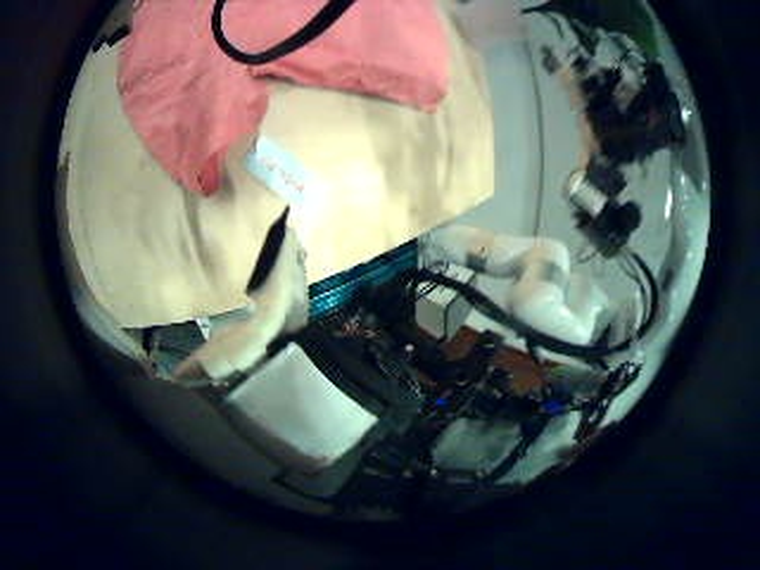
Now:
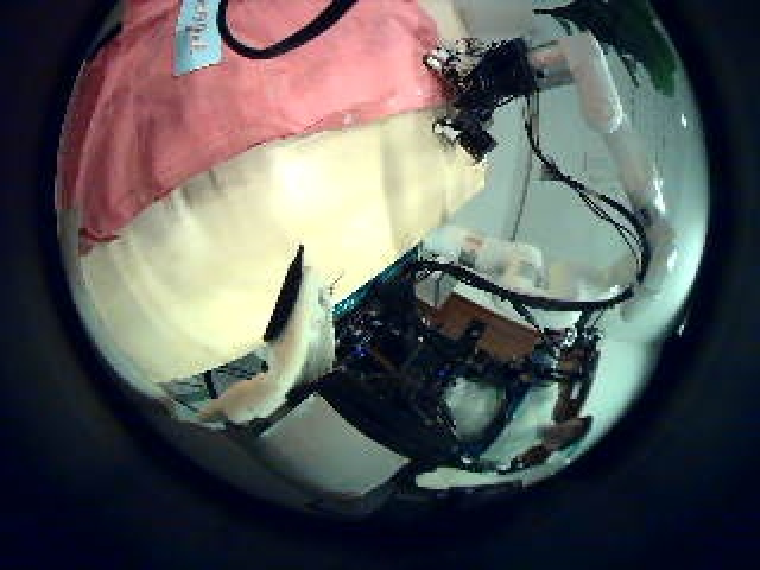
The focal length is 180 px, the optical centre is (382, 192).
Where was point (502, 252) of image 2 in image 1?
[518, 248]
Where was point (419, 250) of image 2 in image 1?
[420, 254]
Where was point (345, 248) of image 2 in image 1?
[321, 210]
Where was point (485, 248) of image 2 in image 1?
[498, 245]
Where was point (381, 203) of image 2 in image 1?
[368, 168]
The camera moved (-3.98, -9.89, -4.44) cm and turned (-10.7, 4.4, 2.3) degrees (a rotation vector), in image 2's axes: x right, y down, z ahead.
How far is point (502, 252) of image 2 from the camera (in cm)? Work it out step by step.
Same point in image 1: (518, 248)
Lens distortion: too large to triangulate
Depth ≈ 35.5 cm
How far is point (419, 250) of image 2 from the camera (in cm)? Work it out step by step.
Same point in image 1: (420, 254)
Lens distortion: small
With the camera's turn undone = (420, 254) rotated by (10.7, -4.4, -2.3) degrees = (406, 217)
Disparity in y = 217 - 250 = -33 px
Pixels from centre = 217 - 192 = 25 px
Depth = (focal length · move down - pixels from centre · move ahead) / disparity = (180 · (-9.89) - 25 · (-4.44)) / (-33) = (-1780.2 - (-111)) / (-33) = -1669.2 / (-33) = 50.6 cm
